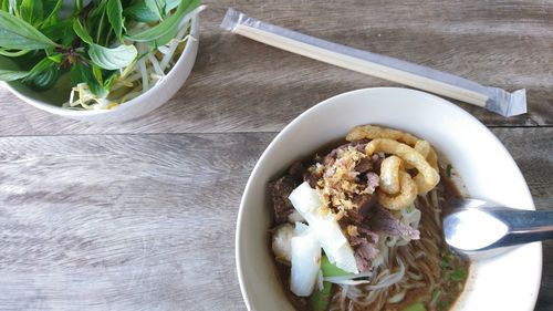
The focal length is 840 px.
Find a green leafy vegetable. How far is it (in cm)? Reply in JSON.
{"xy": [112, 55], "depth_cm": 57.3}
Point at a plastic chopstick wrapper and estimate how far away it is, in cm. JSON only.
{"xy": [378, 64], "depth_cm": 64.5}
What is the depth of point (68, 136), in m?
0.66
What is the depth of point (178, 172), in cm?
64.4
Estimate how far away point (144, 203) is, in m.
0.64
